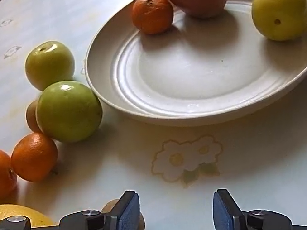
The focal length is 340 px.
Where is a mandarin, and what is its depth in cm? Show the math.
Pixel: (153, 13)
Edge pixels: (130, 14), (173, 14)
Apparent size = 173 - 130 = 43 px
True size ≈ 4.0 cm
Depth = focal length * true size / apparent size = 340 * 4.0 / 43 = 31.6 cm
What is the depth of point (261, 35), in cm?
26.8
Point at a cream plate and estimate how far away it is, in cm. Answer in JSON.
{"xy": [191, 82], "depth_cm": 25.5}
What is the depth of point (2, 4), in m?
0.549
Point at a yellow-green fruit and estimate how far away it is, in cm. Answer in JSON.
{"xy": [281, 11], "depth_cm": 23.1}
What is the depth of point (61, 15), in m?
0.416
